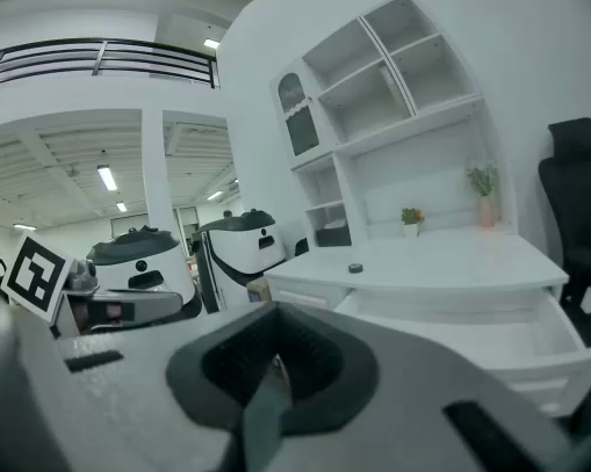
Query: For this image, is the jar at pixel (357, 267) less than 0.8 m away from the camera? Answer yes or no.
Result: Yes
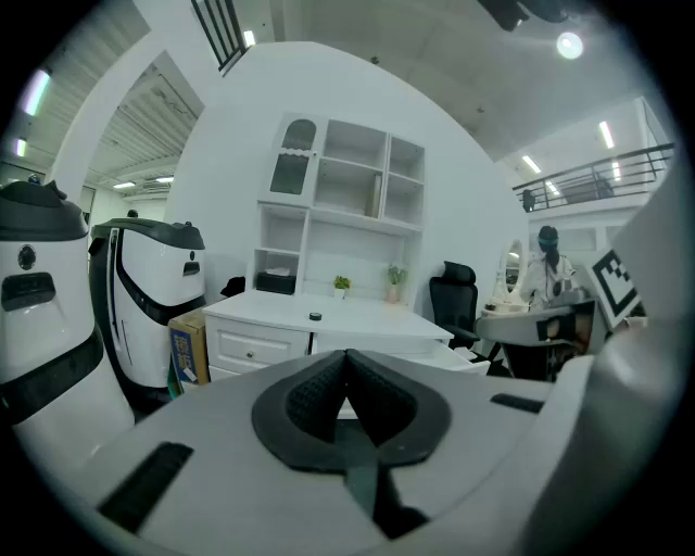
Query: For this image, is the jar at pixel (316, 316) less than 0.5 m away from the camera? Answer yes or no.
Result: No
